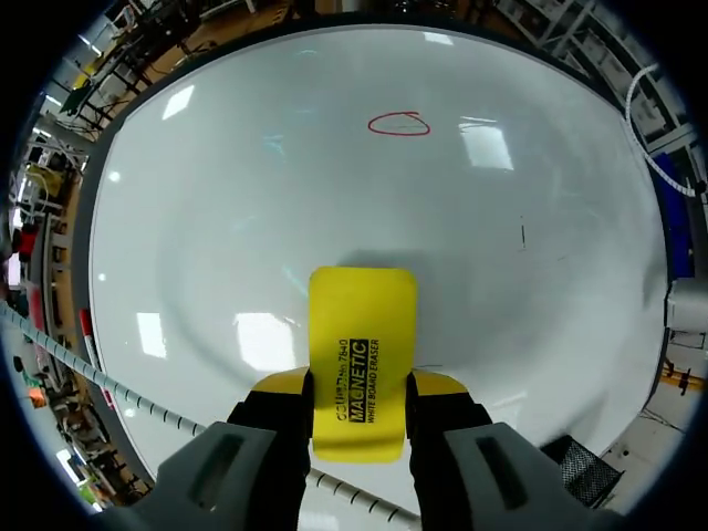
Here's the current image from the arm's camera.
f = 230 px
(1) is the camera less than 69 mm away from the yellow eraser located at <361, 358>
[A] No [B] Yes
Solution: [A]
(2) How far does the surface at <507, 271> lie from the point of view of this shot?
[A] 57 mm [B] 275 mm [C] 126 mm
Solution: [C]
(3) Can you tell how far the surface at <493, 157> is from the camera?
[A] 129 mm [B] 32 mm [C] 260 mm [D] 64 mm
Solution: [A]
(4) distance from camera to the surface at <251, 193>?
[A] 133 mm [B] 65 mm [C] 93 mm [D] 45 mm
Solution: [A]
